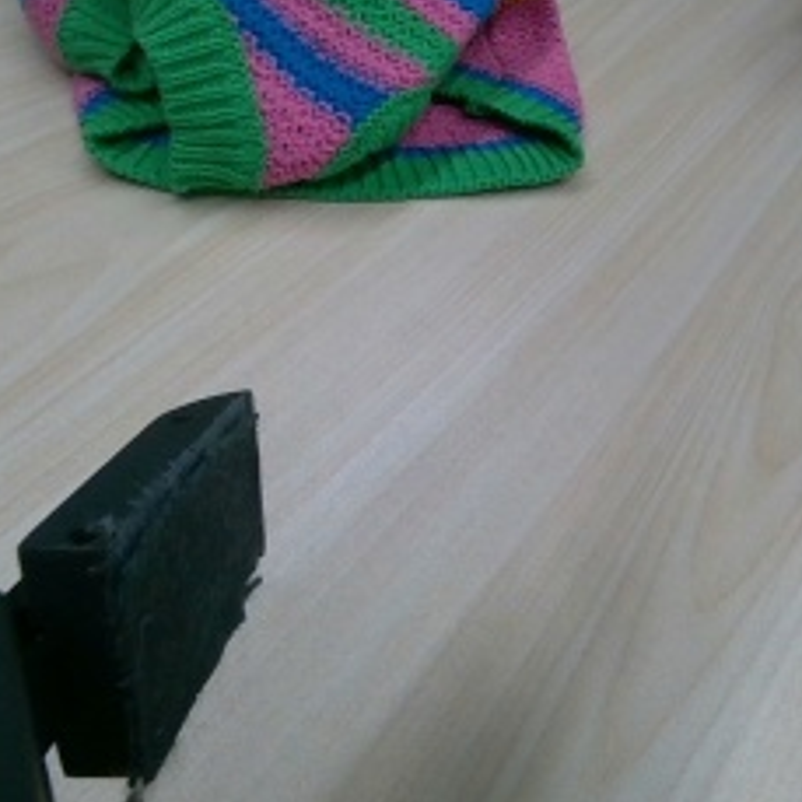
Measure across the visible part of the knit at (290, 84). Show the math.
Physical size: about 16.3 cm
Endpoints: (71, 84), (576, 84)
Size in the image = 576 - 71 = 505 px
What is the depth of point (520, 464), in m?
0.177
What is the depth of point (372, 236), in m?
0.218
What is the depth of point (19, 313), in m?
0.184
